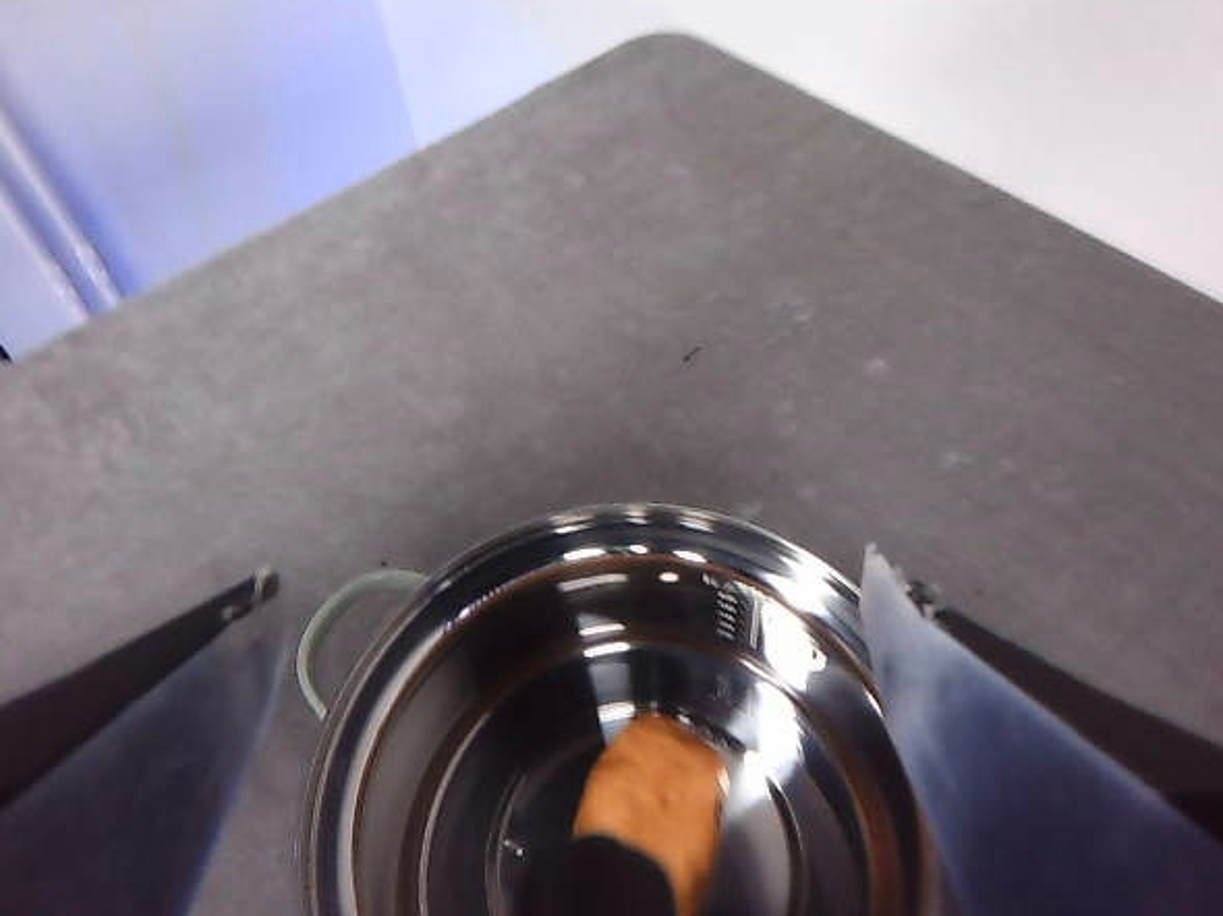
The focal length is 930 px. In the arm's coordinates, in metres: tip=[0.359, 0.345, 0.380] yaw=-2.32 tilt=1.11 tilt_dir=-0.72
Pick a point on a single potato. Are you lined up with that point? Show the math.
Single potato: at (651, 803)
Spot straight below the gripper: below the picture
Error right in the picture ≈ 0.016 m
Error up in the picture ≈ 0.060 m
Picture right, in the arm's axes = (cos(yaw), sin(yaw)) = (cos(-2.32), sin(-2.32)) = (-0.681, -0.732)
Picture up, in the arm's axes = (-sin(yaw), cos(yaw)) = (0.732, -0.681)
Move = error right * picture right + error up * picture up = 0.016 * (-0.681, -0.732) + 0.060 * (0.732, -0.681) = (0.033, -0.053) m
Target = tip + move = (0.359, 0.345) + (0.033, -0.053) = (0.392, 0.292) m
Length of the move = sqrt(0.033^2 + (-0.053)^2) = 0.062 m
Lined up (within 0.02 m)? 0.062 >= 0.02, so no
